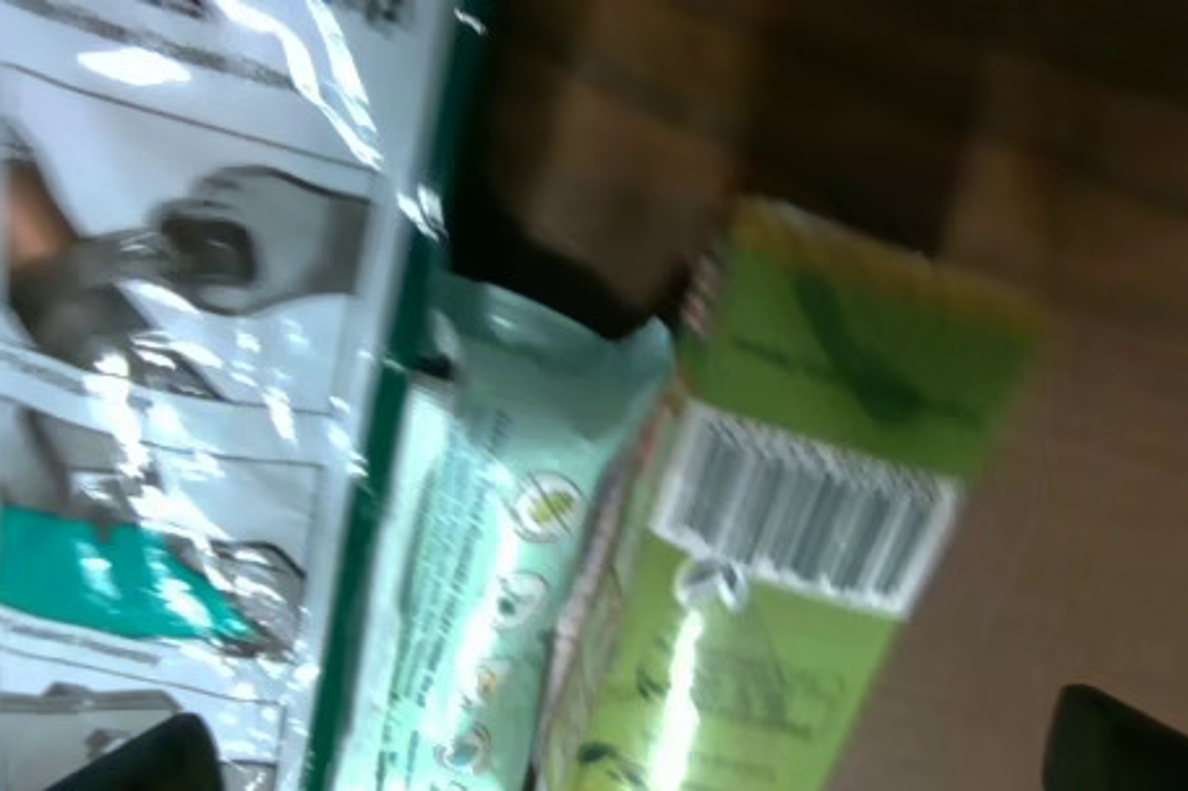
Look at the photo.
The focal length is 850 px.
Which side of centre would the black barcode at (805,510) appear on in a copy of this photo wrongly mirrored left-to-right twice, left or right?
right
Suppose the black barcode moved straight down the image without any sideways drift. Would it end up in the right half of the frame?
yes
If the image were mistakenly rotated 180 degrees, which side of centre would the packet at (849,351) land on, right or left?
left
